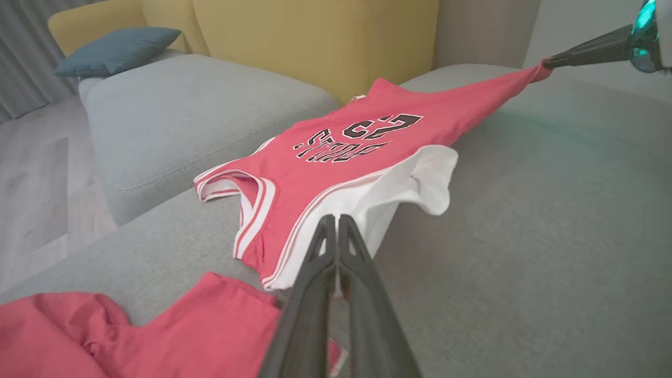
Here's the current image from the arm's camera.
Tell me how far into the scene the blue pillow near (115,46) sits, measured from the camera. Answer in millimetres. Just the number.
1180

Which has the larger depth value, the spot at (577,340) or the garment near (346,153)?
garment near (346,153)

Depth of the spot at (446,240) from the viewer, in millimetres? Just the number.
231

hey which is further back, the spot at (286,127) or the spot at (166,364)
spot at (286,127)

